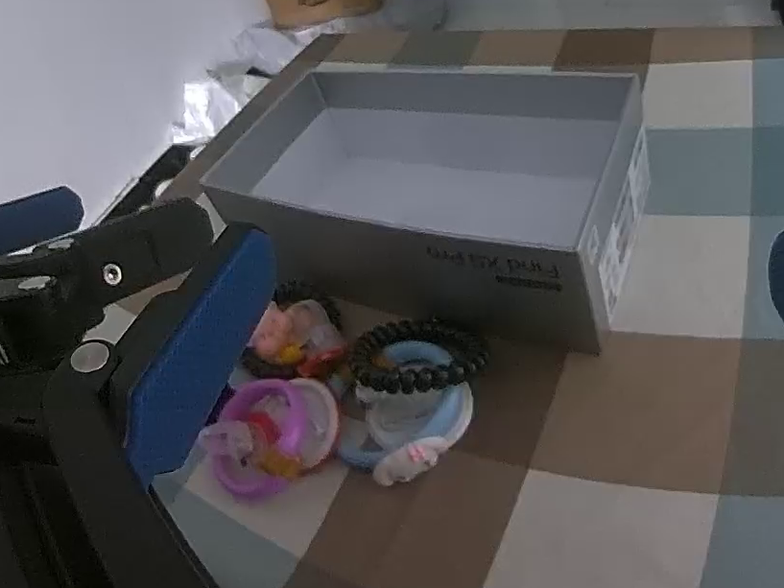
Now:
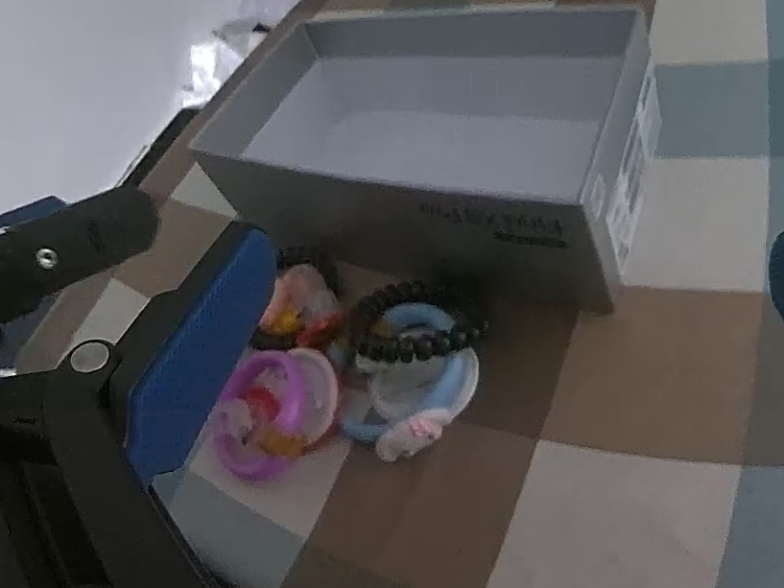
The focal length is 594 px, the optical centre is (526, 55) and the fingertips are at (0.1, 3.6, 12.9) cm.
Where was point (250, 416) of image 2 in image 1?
[251, 438]
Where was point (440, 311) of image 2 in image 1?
[439, 348]
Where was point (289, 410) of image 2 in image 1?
[289, 434]
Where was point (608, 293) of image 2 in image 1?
[597, 336]
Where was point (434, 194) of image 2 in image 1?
[437, 237]
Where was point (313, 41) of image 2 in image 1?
[321, 91]
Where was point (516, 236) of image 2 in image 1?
[515, 279]
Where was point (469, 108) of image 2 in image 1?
[469, 162]
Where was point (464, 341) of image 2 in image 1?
[462, 375]
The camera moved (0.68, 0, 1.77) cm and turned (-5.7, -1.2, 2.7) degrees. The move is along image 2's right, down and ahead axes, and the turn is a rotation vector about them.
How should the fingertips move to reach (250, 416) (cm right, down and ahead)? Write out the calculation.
In image 1: (251, 438)
Lens distortion: too large to triangulate
Estimated depth ≈ 17.2 cm
Right of the camera ≈ -10.2 cm
Down from the camera ≈ 13.3 cm
From the fingertips = (right, down, depth) − fingertips = (-10.2, 13.3, 17.2) − (0.1, 3.6, 12.9) = (-10.3, 9.7, 4.3) cm
Between the fingers? no
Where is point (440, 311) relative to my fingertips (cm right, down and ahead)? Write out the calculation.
In image 1: (439, 348)
Lens distortion: too large to triangulate
Estimated depth ≈ 19.5 cm
Right of the camera ≈ -3.0 cm
Down from the camera ≈ 9.0 cm
From the fingertips = (right, down, depth) − fingertips = (-3.0, 9.0, 19.5) − (0.1, 3.6, 12.9) = (-3.1, 5.4, 6.6) cm
Between the fingers? no
